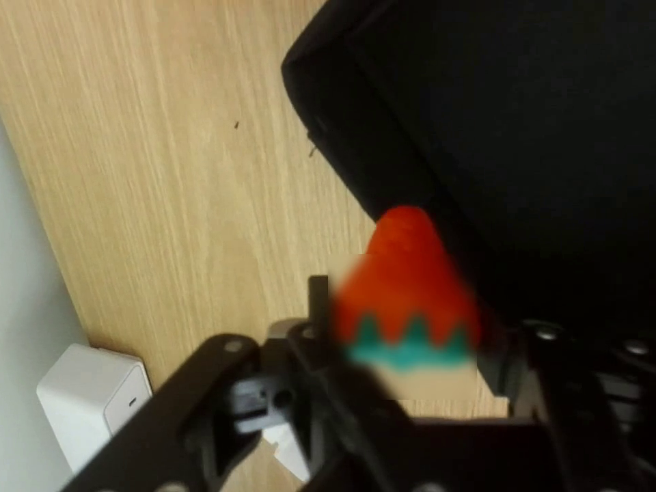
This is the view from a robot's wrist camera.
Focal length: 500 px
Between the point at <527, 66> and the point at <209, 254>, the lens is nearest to the point at <527, 66>.
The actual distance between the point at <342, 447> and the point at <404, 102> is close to 17.1 cm.
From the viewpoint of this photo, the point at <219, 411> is 9.9 cm away.
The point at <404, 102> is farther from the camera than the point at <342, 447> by 13.6 cm.
